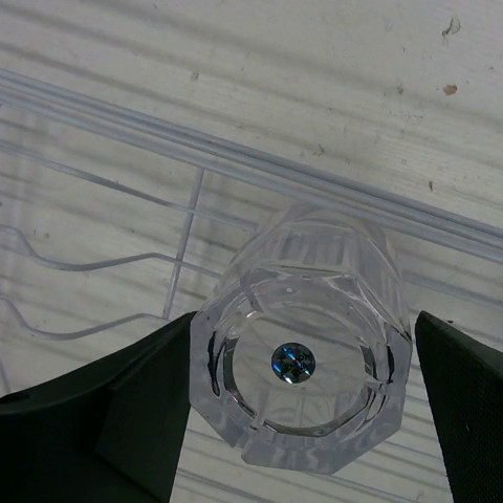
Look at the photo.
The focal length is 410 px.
Q: Still short of the dish rack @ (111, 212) after the jaws advance 4 cm straight ahead? Return a boolean.
A: True
Q: Left or right of the claw is the dish rack?
A: The dish rack? left.
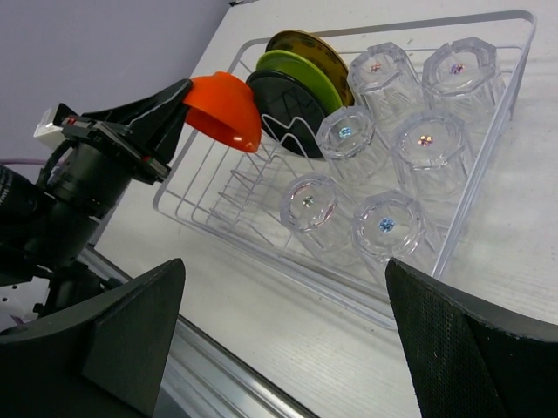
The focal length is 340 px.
Q: Still short of the black plate @ (282, 97) after the jaws advance 76 cm straight ahead? Return a boolean.
A: False
